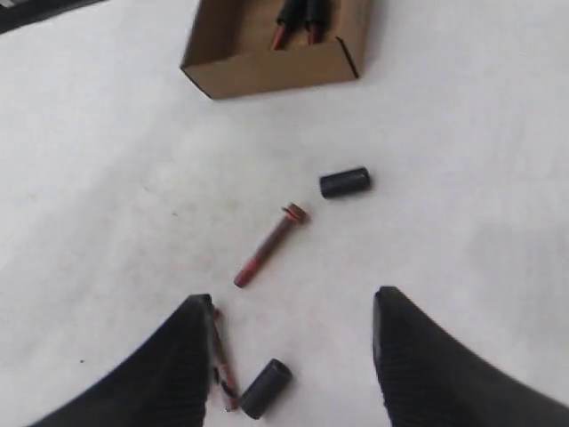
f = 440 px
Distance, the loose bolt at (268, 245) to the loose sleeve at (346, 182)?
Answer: Approx. 7.8cm.
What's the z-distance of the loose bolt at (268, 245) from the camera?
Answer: Approx. 34.4cm.
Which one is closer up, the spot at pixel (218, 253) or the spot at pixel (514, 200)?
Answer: The spot at pixel (514, 200).
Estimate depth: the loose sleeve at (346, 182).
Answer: Approx. 33.6cm.
